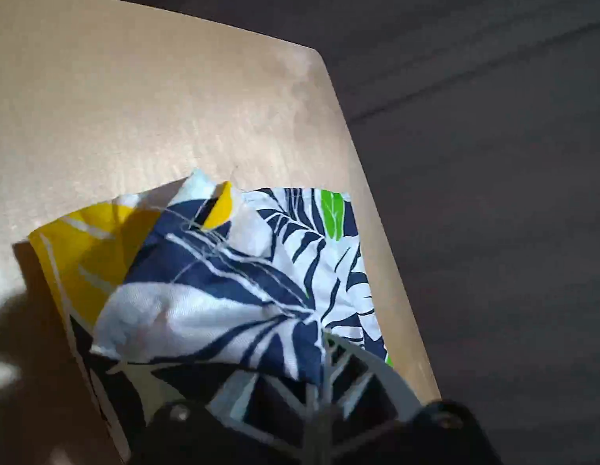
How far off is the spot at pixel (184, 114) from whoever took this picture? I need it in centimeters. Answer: The spot at pixel (184, 114) sits about 27.9 cm away.
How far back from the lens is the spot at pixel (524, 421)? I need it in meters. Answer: The spot at pixel (524, 421) sits about 1.074 m away.
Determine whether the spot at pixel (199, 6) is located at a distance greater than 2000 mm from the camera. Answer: no
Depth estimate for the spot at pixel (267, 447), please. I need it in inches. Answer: Its depth is about 2.8 in.
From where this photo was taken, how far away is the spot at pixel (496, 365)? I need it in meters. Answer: The camera is 1.070 m from the spot at pixel (496, 365).
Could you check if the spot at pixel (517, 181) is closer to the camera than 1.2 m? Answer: yes
